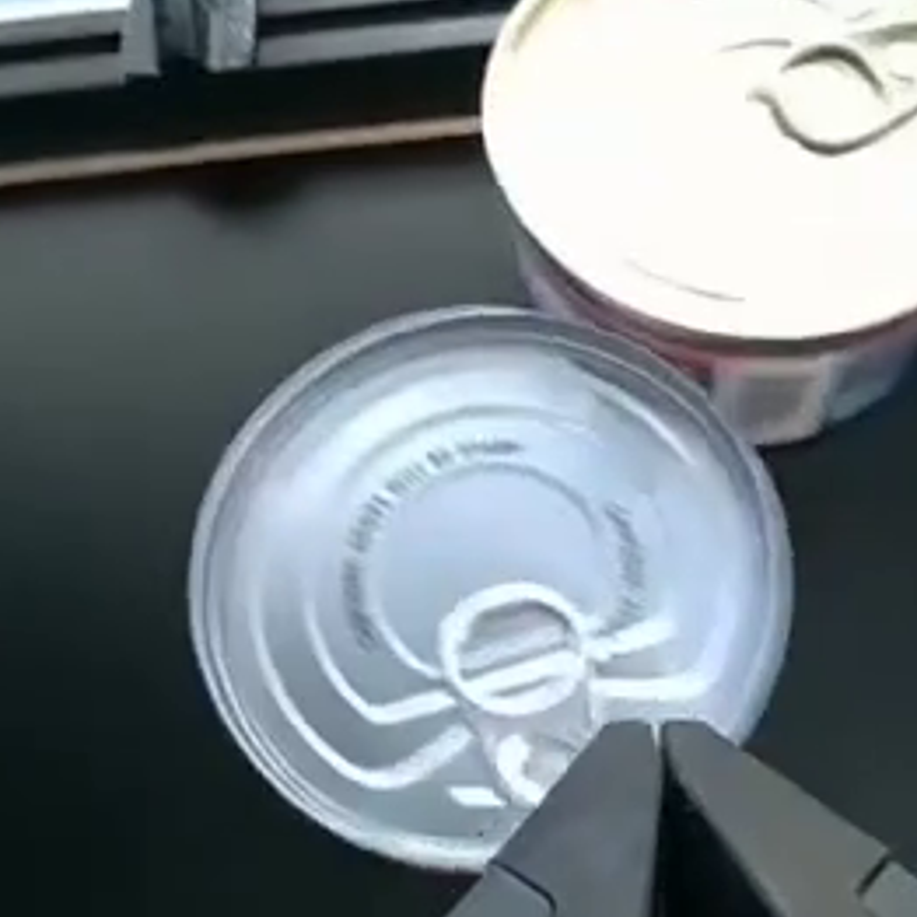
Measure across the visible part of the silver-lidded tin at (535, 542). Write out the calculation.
Real span: about 8.3 cm
Opposite edges: (215, 705), (736, 441)
Span in pixels = sqrt((736 - 215)^2 + (705 - 441)^2) = 584 px
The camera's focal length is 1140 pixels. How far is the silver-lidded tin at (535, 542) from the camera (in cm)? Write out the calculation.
Distance = focal length * real span / span in pixels = 1140 * 8.3 / 584 = 16.2 cm
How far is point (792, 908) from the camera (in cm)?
6.8
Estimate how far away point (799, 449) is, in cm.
20.5
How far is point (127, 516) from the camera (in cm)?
20.4
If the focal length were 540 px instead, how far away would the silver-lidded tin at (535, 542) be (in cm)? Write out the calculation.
Distance = focal length * real span / span in pixels = 540 * 8.3 / 584 = 7.7 cm
